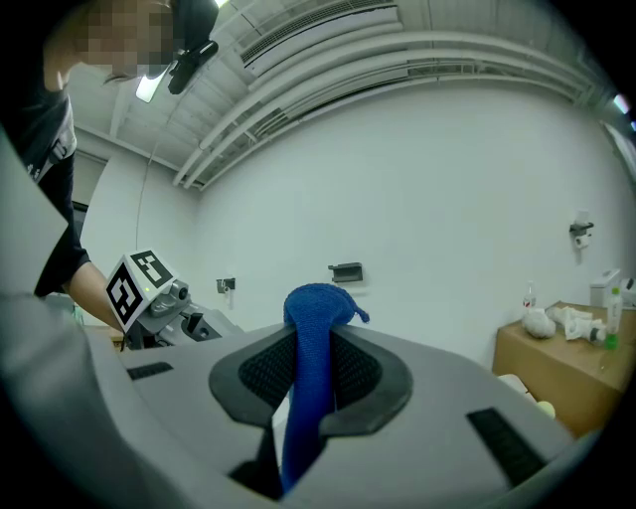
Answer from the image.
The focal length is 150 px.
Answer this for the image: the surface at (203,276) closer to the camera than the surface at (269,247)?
no

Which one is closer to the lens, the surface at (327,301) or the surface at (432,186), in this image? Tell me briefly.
The nearer one is the surface at (327,301).

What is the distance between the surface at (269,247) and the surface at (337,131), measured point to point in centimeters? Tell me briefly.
About 113.9 centimeters, straight-line.

